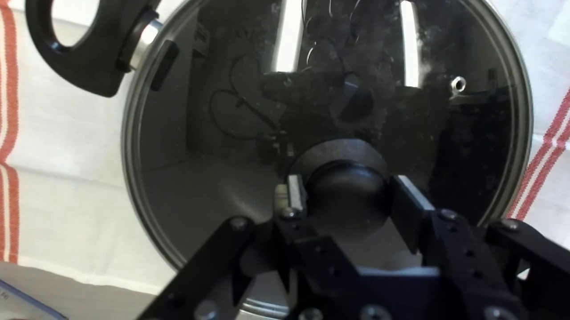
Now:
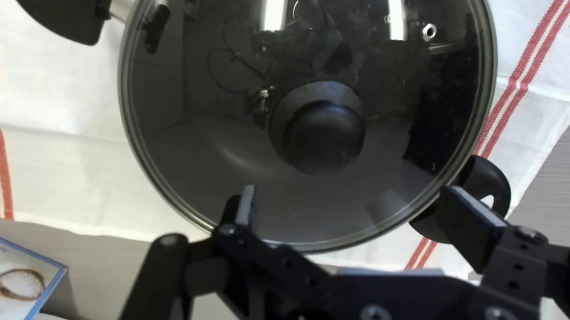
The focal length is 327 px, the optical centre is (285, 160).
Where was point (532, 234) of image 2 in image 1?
on the gripper
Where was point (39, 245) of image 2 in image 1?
[39, 292]
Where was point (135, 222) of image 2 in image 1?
[141, 272]
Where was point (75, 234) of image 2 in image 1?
[77, 283]
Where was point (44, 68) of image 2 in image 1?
[65, 113]
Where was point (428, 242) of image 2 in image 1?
hidden
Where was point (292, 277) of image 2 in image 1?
on the gripper
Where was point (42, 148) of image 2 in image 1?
[54, 192]
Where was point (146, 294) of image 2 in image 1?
on the gripper
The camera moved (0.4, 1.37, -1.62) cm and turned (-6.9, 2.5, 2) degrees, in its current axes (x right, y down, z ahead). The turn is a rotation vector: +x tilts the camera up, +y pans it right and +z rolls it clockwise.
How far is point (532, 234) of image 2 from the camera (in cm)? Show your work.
In image 1: it moves with the camera, so can't triangulate
Depth ≈ 11.4 cm
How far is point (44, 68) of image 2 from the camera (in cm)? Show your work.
In image 1: (65, 113)
Lens distortion: small
With the camera's turn undone = (65, 113) rotated by (6.9, -2.5, -2) degrees = (36, 78)
Parallax in y = 78 − 68 = 10 px
Pixels from centre = 78 − 160 = -82 px
Depth = (focal length × move down − pixels from centre × move ahead) / parallax = (327 × 1.37 − (-82) × (-1.62)) / 10 = (447.99 − 132.84) / 10 = 315.15 / 10 = 31.5 cm
